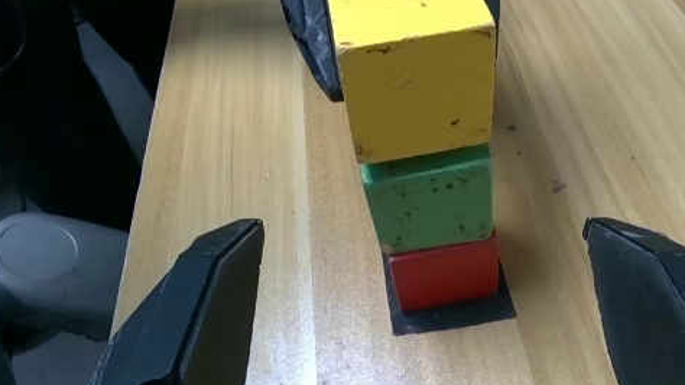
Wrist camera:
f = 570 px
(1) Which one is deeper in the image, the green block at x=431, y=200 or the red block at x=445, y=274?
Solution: the red block
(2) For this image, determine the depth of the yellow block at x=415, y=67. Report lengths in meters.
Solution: roughly 0.145m
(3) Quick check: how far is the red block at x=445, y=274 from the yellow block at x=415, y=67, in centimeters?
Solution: roughly 9.1cm
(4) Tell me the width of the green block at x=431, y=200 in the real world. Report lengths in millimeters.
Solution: roughly 39mm
